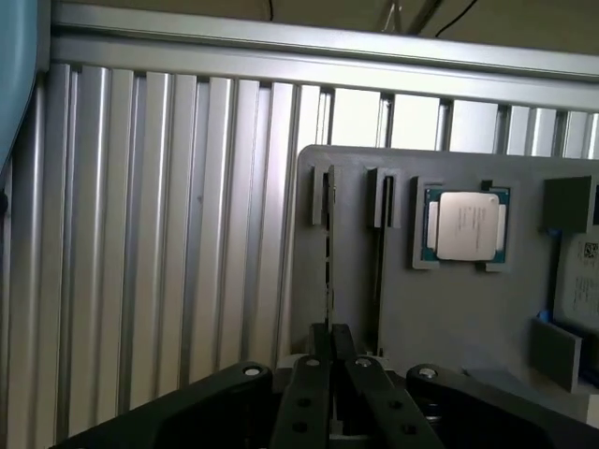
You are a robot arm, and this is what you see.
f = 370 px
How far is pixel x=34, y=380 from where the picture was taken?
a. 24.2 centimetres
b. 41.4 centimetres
a. 24.2 centimetres
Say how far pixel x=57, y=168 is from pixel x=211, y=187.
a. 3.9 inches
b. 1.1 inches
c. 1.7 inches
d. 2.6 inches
a. 3.9 inches
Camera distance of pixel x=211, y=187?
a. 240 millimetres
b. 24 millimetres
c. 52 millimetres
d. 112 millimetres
a. 240 millimetres
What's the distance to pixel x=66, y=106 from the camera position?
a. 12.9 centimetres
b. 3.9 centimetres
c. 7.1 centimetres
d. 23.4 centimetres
d. 23.4 centimetres
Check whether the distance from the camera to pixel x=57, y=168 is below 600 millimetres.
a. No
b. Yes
b. Yes
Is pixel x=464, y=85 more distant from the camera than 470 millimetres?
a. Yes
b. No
b. No
